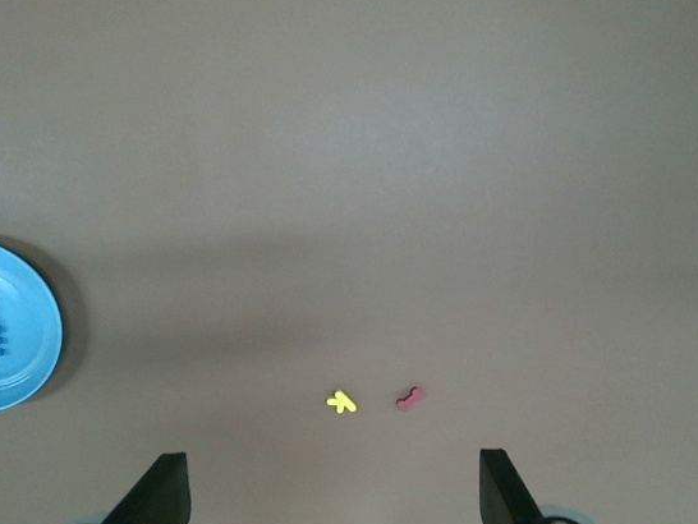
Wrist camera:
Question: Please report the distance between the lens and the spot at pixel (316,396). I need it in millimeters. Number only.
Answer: 606

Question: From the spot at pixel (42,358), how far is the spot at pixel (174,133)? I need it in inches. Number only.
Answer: 11.6

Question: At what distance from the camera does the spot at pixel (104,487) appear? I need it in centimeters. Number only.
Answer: 60.9

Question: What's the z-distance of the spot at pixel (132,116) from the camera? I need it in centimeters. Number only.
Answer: 54.3

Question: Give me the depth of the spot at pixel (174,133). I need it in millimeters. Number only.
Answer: 548

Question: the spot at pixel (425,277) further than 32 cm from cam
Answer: yep

